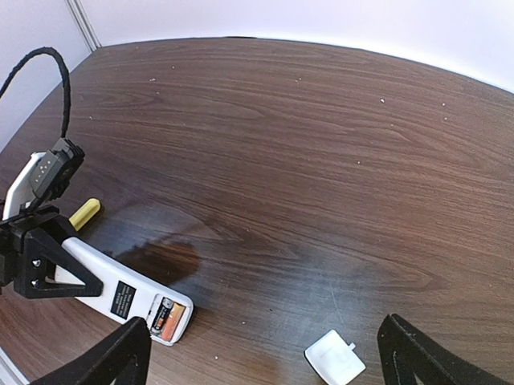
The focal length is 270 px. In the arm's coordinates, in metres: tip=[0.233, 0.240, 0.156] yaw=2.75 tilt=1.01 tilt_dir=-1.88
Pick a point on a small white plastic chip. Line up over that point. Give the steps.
Small white plastic chip: at (331, 357)
Going straight down, the gripper lands at: (285, 346)
Offset right in the picture ~ 0.039 m
Offset up in the picture ~ -0.013 m
Picture right, in the arm's axes = (cos(yaw), sin(yaw)) = (cos(2.75), sin(2.75)) = (-0.924, 0.382)
Picture up, in the arm's axes = (-sin(yaw), cos(yaw)) = (-0.382, -0.924)
Move = offset right * picture right + offset up * picture up = 0.039 * (-0.924, 0.382) + (-0.013) * (-0.382, -0.924) = (-0.031, 0.027) m
New position = tip + move = (0.233, 0.240) + (-0.031, 0.027) = (0.202, 0.267) m
Length of the move = sqrt((-0.031)**2 + 0.027**2) = 0.041 m
Lined up before moving (within 0.02 m)? 0.041 >= 0.02, so no
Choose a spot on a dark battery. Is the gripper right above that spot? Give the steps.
Dark battery: at (166, 304)
Going straight down, the gripper lands at: (285, 346)
Offset right in the picture ~ -0.101 m
Offset up in the picture ~ 0.033 m
Picture right, in the arm's axes = (cos(yaw), sin(yaw)) = (cos(2.75), sin(2.75)) = (-0.924, 0.382)
Picture up, in the arm's axes = (-sin(yaw), cos(yaw)) = (-0.382, -0.924)
Move = offset right * picture right + offset up * picture up = -0.101 * (-0.924, 0.382) + 0.033 * (-0.382, -0.924) = (0.081, -0.069) m
New position = tip + move = (0.233, 0.240) + (0.081, -0.069) = (0.314, 0.171) m
Length of the move = sqrt(0.081**2 + (-0.069)**2) = 0.106 m
Lined up (within 0.02 m)? 0.106 >= 0.02, so no
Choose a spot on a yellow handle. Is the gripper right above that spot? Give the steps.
Yellow handle: at (91, 206)
Going straight down, the gripper lands at: (285, 346)
Offset right in the picture ~ -0.236 m
Offset up in the picture ~ 0.148 m
Picture right, in the arm's axes = (cos(yaw), sin(yaw)) = (cos(2.75), sin(2.75)) = (-0.924, 0.382)
Picture up, in the arm's axes = (-sin(yaw), cos(yaw)) = (-0.382, -0.924)
Move = offset right * picture right + offset up * picture up = -0.236 * (-0.924, 0.382) + 0.148 * (-0.382, -0.924) = (0.162, -0.227) m
New position = tip + move = (0.233, 0.240) + (0.162, -0.227) = (0.395, 0.013) m
Length of the move = sqrt(0.162**2 + (-0.227)**2) = 0.279 m
Lined up (within 0.02 m)? 0.279 >= 0.02, so no
